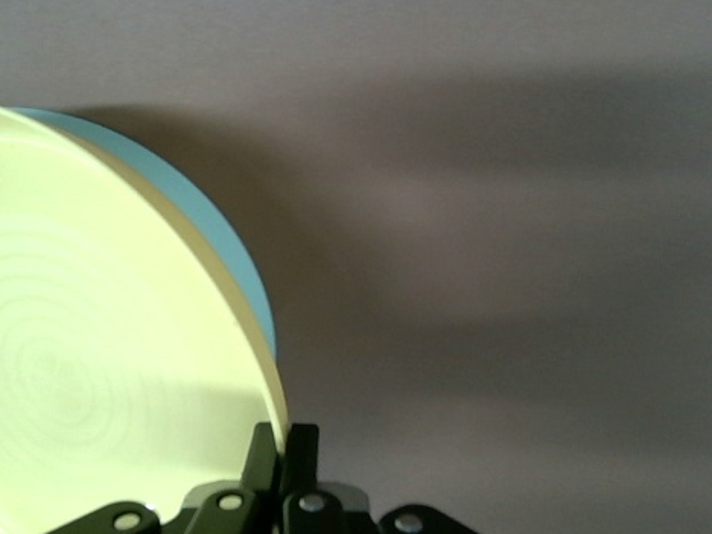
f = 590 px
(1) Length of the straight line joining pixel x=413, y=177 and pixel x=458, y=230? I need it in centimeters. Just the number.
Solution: 2.5
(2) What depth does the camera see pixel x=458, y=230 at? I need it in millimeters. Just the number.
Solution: 205
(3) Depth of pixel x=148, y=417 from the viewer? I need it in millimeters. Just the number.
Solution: 179
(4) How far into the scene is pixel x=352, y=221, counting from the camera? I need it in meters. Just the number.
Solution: 0.205
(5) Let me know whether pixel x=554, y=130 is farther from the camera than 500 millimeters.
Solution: No
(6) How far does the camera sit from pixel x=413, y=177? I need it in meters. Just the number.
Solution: 0.198
